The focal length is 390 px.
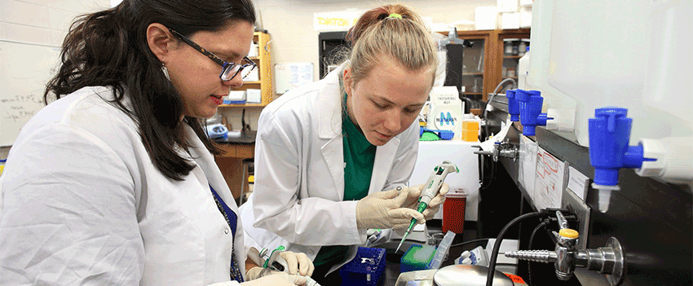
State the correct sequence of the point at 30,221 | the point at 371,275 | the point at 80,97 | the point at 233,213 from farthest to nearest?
the point at 371,275, the point at 233,213, the point at 80,97, the point at 30,221

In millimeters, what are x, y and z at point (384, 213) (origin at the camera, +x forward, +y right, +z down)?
(1236, 122, 228)

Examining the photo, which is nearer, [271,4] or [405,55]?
[405,55]

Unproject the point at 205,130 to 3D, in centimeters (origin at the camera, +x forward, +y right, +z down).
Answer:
(112, -41, -4)

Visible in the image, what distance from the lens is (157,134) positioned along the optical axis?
0.72m

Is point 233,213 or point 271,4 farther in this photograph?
point 271,4

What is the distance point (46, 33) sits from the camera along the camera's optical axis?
136 inches

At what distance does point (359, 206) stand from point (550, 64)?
0.74 m

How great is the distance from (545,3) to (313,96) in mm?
819

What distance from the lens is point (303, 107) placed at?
1.32m

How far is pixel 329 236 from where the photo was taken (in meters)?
1.30

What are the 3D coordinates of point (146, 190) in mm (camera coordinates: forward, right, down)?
(679, -353, 83)

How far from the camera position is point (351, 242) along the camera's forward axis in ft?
4.28

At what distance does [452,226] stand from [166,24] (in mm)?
1402

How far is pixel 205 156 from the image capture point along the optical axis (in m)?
1.01

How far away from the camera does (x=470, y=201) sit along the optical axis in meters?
1.80

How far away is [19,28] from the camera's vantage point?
321cm

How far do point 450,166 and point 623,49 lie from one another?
69cm

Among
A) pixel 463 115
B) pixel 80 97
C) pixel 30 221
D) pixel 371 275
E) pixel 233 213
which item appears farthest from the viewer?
pixel 463 115

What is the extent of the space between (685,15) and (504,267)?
97cm

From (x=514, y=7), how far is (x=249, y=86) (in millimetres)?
3882

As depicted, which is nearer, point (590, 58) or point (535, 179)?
point (590, 58)

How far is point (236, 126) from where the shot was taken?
6.39m
